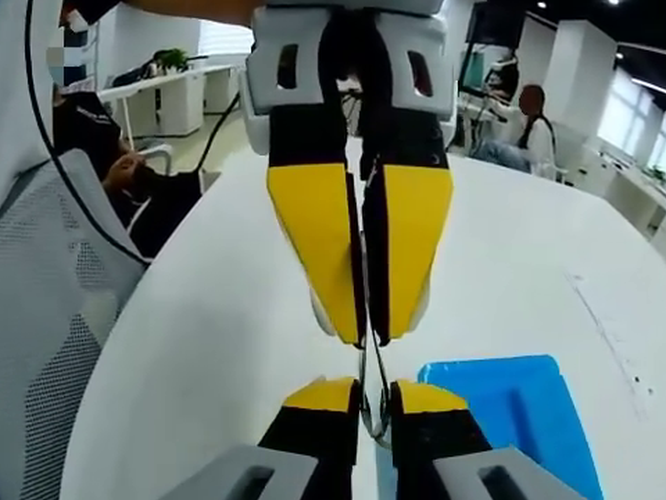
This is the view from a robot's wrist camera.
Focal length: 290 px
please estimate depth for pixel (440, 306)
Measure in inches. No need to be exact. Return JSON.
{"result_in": 11}
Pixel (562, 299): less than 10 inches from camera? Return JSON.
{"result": false}
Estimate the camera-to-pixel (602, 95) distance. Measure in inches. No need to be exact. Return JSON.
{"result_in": 94}
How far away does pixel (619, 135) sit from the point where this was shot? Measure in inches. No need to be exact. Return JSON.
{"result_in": 114}
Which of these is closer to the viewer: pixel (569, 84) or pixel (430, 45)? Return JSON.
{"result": "pixel (430, 45)"}
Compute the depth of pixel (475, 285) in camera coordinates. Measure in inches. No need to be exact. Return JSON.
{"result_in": 12}
